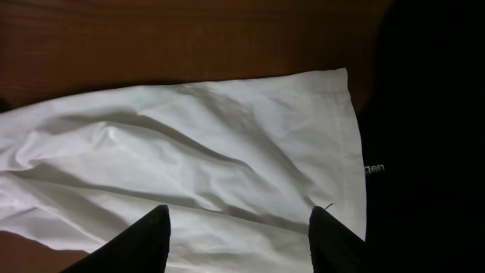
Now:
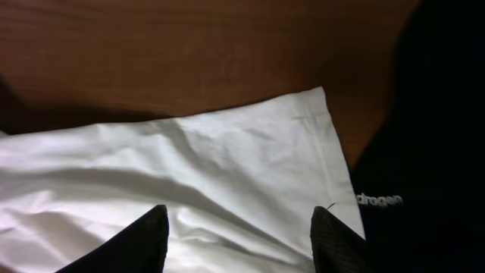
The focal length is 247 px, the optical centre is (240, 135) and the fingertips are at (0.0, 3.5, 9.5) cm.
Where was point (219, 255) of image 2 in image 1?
[226, 223]
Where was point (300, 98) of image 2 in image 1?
[325, 75]
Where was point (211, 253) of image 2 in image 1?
[220, 221]
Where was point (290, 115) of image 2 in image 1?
[314, 90]
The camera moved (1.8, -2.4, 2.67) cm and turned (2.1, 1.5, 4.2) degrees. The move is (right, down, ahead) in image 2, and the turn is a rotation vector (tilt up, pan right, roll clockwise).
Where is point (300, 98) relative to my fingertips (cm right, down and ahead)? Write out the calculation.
Same point in image 1: (325, 75)
Lens distortion: small
With the camera's turn undone = (325, 75) rotated by (-2.1, -1.5, -4.2) degrees = (313, 79)
Disparity in y = 79 − 98 = -19 px
Pixels from centre = 79 − 135 = -56 px
Depth = (focal length × move down − pixels from centre × move ahead) ÷ disparity = (247 × (-2.4) − (-56) × 2.67) ÷ (-19) = (-592.8 − (-149.52)) ÷ (-19) = -443.28 ÷ (-19) = 23.3 cm
Right of the camera = (x − centre x) × depth ÷ focal length = (300 − 240) × 23.3 ÷ 247 = 5.7 cm
Down from the camera = (y − centre y) × depth ÷ focal length = (98 − 135) × 23.3 ÷ 247 = -3.5 cm
Offset = (right, down, depth) − fingertips = (5.7, -3.5, 23.3) − (0.0, 3.5, 9.5) = (5.7, -7.0, 13.8) cm
Would closing now pinch that exact spot? no
